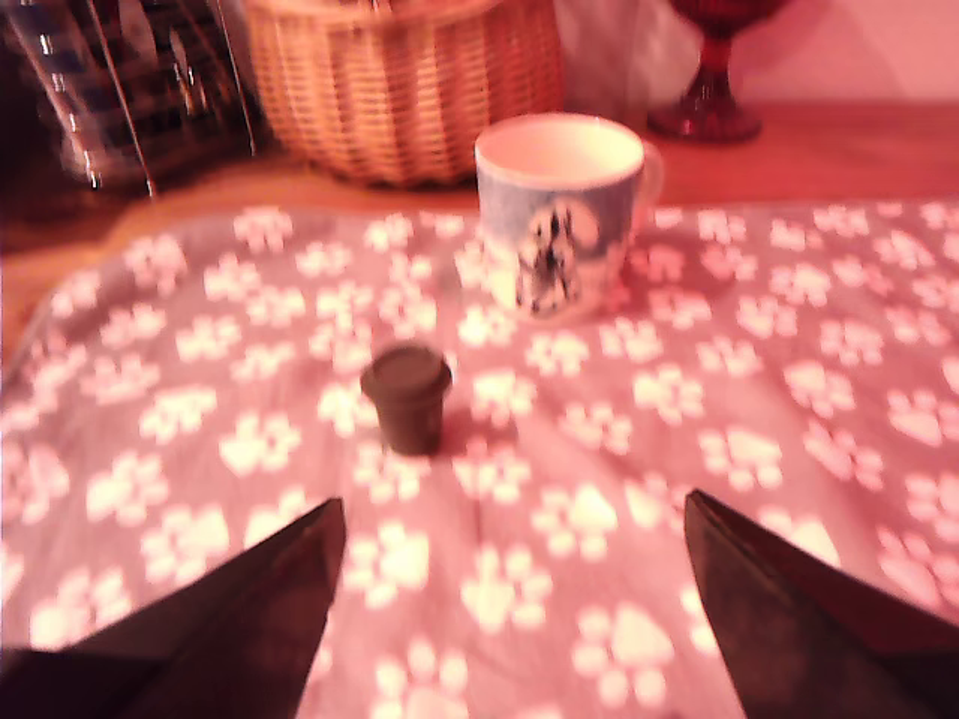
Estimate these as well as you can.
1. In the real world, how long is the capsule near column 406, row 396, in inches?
1.8 inches
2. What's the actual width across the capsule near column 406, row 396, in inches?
1.2 inches
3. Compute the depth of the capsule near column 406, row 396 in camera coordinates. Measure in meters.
0.256 meters
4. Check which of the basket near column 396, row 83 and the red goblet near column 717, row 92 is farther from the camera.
the red goblet
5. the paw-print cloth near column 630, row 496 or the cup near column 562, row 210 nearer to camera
the paw-print cloth
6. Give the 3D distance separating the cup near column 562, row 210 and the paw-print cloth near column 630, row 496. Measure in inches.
5.2 inches
